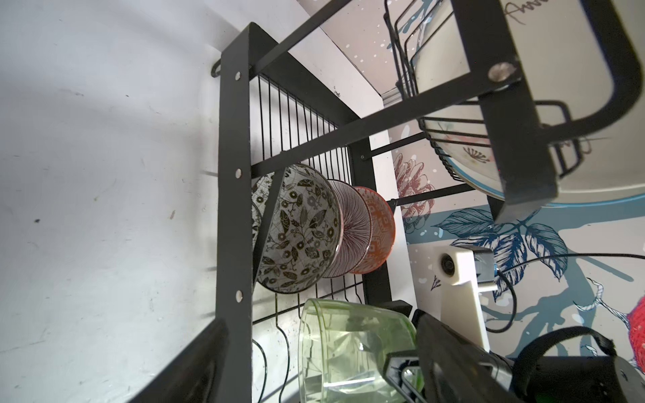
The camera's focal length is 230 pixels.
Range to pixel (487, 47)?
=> 4.2 inches
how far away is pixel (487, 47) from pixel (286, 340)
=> 11.9 inches
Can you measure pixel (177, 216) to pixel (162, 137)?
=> 2.7 inches
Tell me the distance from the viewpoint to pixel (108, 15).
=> 7.6 inches
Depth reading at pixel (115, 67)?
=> 7.5 inches
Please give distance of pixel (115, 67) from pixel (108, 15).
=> 1.8 inches
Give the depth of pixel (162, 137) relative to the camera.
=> 8.2 inches
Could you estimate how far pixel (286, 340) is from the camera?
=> 10.6 inches
